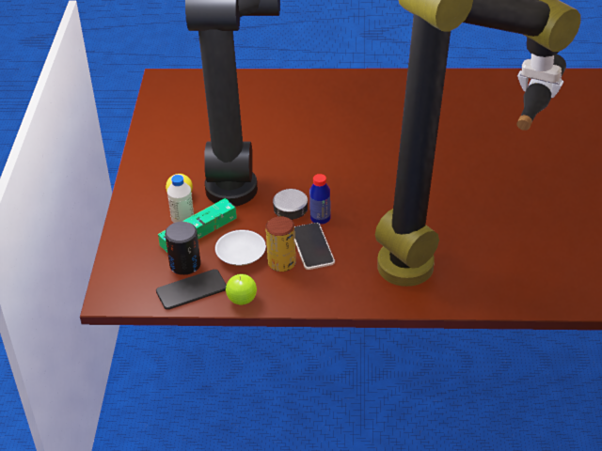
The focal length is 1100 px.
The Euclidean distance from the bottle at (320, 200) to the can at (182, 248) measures 0.36 metres.
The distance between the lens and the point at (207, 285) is 2.55 metres.
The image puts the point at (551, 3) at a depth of 2.36 metres.
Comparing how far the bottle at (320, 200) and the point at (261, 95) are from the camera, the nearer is the bottle at (320, 200).
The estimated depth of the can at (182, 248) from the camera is 2.53 metres.
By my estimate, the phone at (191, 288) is 2.54 metres from the camera.
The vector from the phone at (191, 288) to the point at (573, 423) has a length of 1.43 metres.
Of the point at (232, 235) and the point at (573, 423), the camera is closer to the point at (232, 235).
